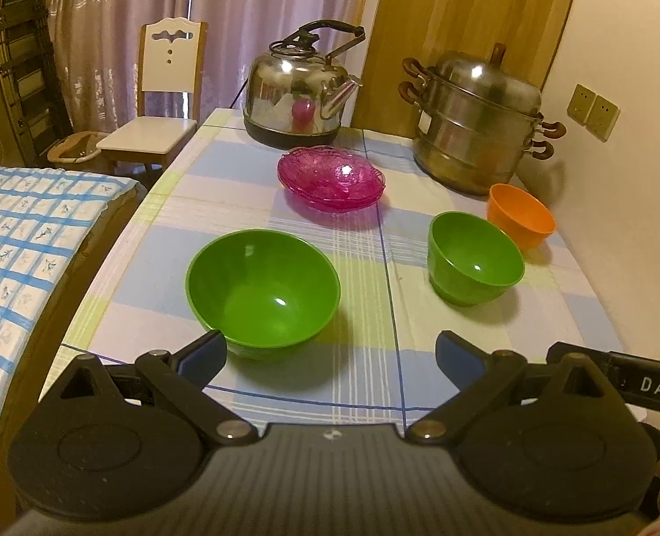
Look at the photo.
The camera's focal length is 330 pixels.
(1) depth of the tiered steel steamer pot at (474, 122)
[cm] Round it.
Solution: 58 centimetres
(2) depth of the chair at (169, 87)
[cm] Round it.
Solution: 140 centimetres
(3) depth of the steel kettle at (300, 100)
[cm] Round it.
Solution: 61 centimetres
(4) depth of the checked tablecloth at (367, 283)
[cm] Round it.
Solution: 46 centimetres
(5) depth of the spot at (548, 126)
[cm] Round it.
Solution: 60 centimetres
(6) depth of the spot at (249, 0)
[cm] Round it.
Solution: 119 centimetres
